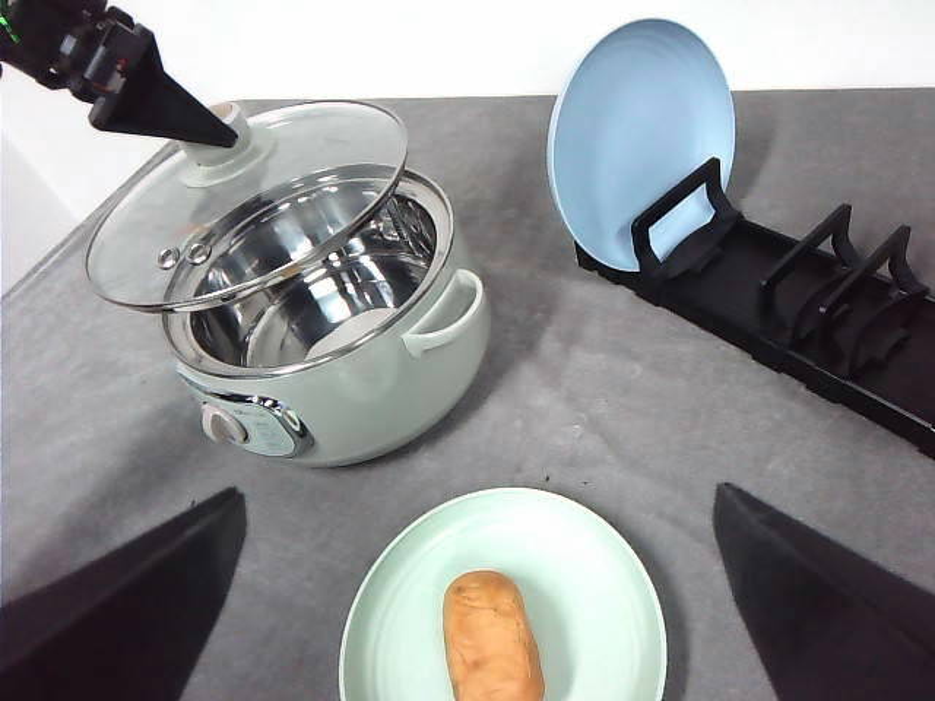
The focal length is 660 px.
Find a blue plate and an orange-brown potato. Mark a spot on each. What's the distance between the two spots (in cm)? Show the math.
Blue plate: at (645, 110), depth ≈ 56.0 cm
Orange-brown potato: at (491, 650), depth ≈ 36.9 cm
Offset across the image ≈ 39.2 cm
Depth offset = 56.0 − 36.9 = 19.1 cm
Distance = √(offset across the image² + depth offset²) = √(39.2² + 19.1²) = 43.6 cm
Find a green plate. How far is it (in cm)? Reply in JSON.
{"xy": [592, 605], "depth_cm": 41.9}
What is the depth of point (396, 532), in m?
0.49
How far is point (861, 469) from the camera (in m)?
0.44
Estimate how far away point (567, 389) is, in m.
0.54
